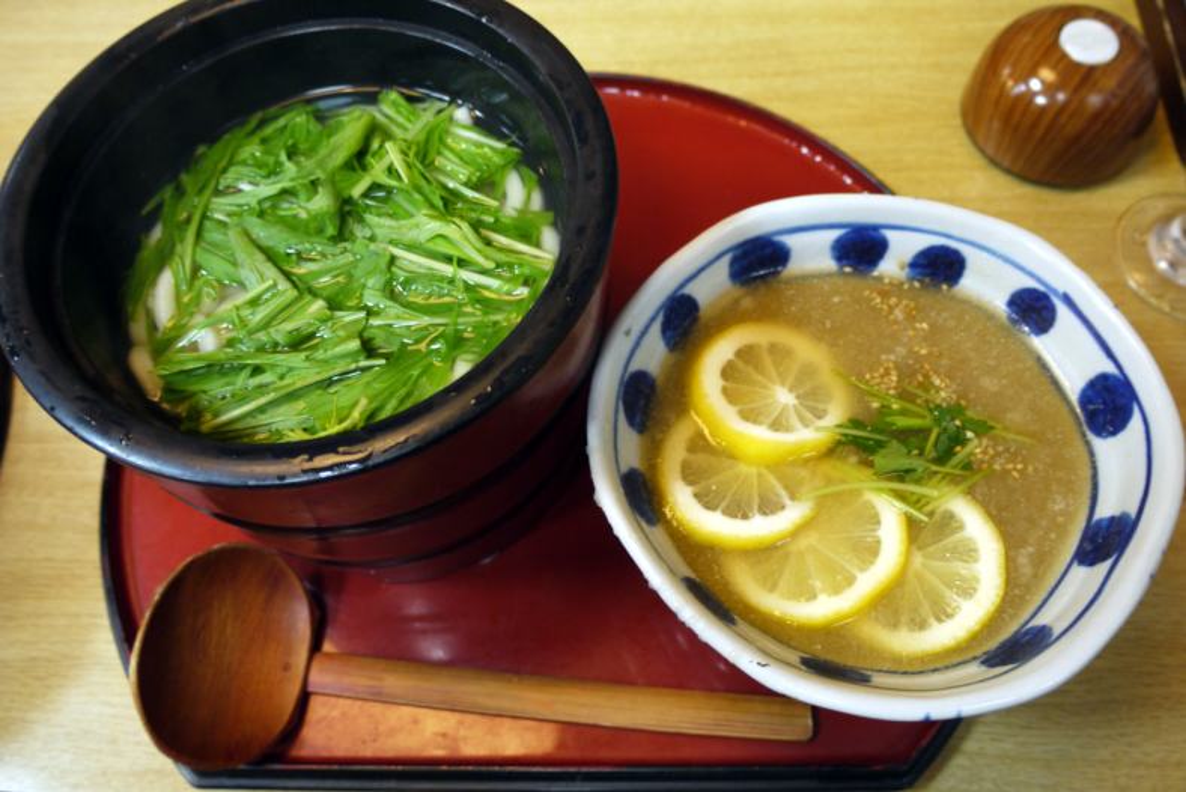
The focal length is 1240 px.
(1) From the surface at column 1087, row 142, how far is the wooden serving spoon seen at column 270, row 664?
Solution: Between the surface at column 1087, row 142 and the wooden serving spoon seen at column 270, row 664, the distance is 12.9 in.
(2) How far does the camera sit from the lemon slice seen at column 825, row 562?
Solution: The lemon slice seen at column 825, row 562 sits 14.5 in from the camera.
(3) Is the surface at column 1036, row 151 less than 24 in away from where the picture was taken? (Y/N)
Solution: Y.
(4) What depth would a depth sensor at the camera report for the wooden serving spoon?
Solution: The wooden serving spoon has a depth from the camera of 14.6 in.
(5) Calculate the distance from the lemon slice seen at column 825, row 562 to the surface at column 1036, row 151.
Solution: Measured in 3D, the distance from the lemon slice seen at column 825, row 562 to the surface at column 1036, row 151 is 7.3 in.
(6) quick q: the surface at column 223, row 316 under 10 in from the cam? (Y/N)
Solution: N.
(7) Please determine whether the surface at column 1087, row 142 is closer to the camera than the surface at column 375, row 441. (Y/N)
Solution: N.
(8) dist the surface at column 223, row 316 to the surface at column 375, row 441?
Solution: Going straight from the surface at column 223, row 316 to the surface at column 375, row 441 covers 4.0 in.
